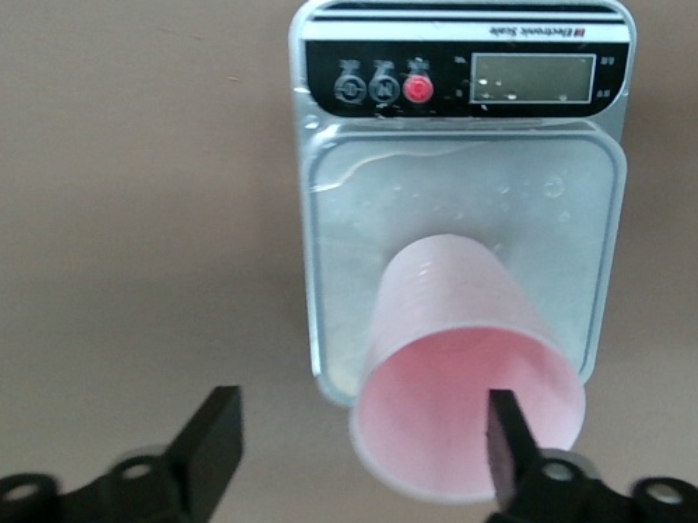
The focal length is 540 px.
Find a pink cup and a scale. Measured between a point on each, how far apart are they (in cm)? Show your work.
Pink cup: at (488, 347), depth ≈ 22.9 cm
Scale: at (458, 115), depth ≈ 23.7 cm
Offset in the image plane ≈ 10.0 cm
Depth offset = 23.7 − 22.9 = 0.8 cm
Total distance = √(offset in the image plane² + depth offset²) = √(10.0² + 0.8²) = 10.0 cm
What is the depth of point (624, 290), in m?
0.31
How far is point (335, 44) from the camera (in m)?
0.23
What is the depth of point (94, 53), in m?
0.24
